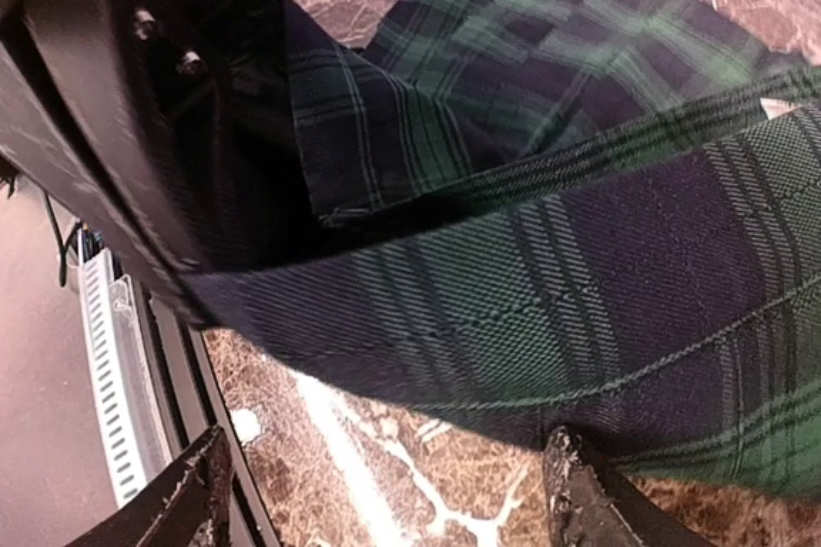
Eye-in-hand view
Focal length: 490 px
1. What 3D move, in the hand's own frame, puts the fingertips on the tartan at (634, 282) in cm? Leave out the unit. Count right and down and forward as positive.
(4.5, -3.9, 0.5)
